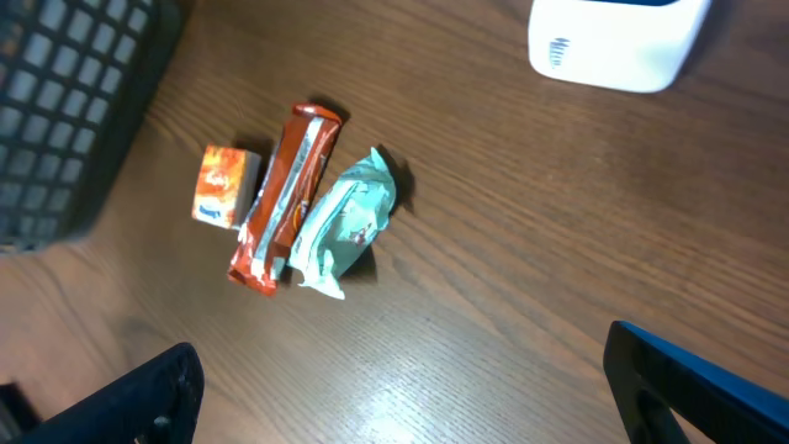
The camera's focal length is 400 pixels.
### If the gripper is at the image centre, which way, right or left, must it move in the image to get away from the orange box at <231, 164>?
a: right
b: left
a

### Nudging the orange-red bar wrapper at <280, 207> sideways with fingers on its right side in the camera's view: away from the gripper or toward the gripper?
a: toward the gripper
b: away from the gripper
b

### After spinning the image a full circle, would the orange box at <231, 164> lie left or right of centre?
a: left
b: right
a

